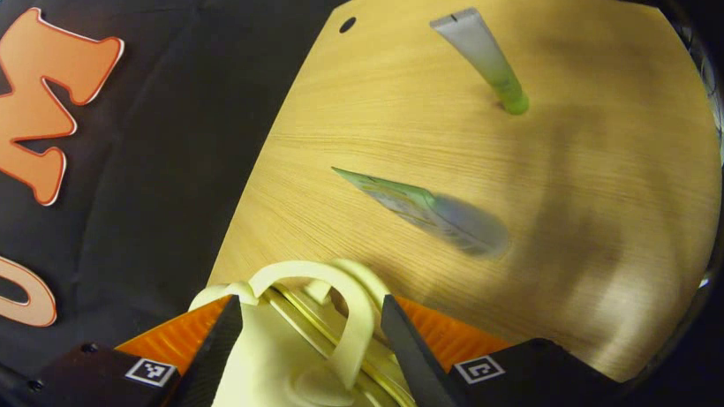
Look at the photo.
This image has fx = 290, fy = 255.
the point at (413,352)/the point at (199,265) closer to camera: the point at (413,352)
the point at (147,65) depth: 14.6 inches
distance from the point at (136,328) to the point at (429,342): 30.2 inches
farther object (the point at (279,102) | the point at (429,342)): the point at (279,102)
